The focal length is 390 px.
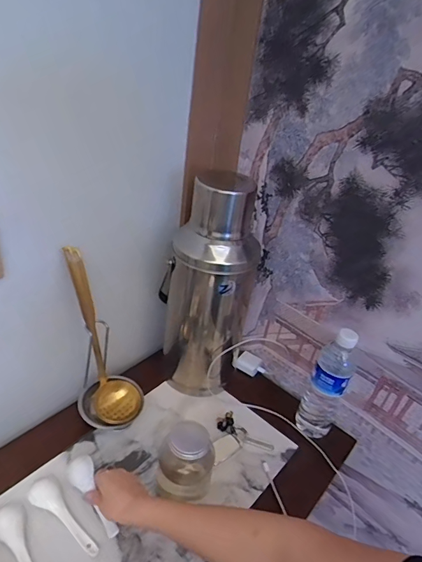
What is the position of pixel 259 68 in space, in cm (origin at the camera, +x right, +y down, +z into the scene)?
(7.6, -33.2, 61.2)

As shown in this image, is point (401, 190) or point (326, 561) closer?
point (326, 561)

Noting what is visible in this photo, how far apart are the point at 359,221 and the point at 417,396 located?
0.294 meters

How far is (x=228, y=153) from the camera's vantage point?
2.281ft

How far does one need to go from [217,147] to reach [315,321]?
35.7 cm

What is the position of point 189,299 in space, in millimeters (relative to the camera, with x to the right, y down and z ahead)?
(-38, 33, 685)

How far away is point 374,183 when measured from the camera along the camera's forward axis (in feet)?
1.833

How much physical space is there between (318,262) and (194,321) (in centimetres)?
24.7

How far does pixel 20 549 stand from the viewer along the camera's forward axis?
0.506 metres

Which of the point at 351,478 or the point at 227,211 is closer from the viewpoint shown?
the point at 227,211

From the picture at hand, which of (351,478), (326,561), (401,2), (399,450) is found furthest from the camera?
(351,478)

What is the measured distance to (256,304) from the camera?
2.620 feet

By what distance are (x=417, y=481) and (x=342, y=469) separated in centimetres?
14.3

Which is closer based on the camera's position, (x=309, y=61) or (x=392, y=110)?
(x=392, y=110)

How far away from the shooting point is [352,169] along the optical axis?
0.571m

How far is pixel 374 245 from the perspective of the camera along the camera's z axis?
59.2 cm

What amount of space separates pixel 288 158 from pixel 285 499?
56.6cm

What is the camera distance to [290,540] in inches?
14.15

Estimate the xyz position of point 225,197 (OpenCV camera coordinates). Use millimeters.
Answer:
(21, -124, 582)

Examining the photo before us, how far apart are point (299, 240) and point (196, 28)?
14.33 inches

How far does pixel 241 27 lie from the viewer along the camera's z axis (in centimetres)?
59.3

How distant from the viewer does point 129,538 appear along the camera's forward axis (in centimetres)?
53.6

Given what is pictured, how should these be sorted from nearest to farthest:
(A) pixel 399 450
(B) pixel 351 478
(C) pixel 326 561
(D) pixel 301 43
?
(C) pixel 326 561
(D) pixel 301 43
(A) pixel 399 450
(B) pixel 351 478
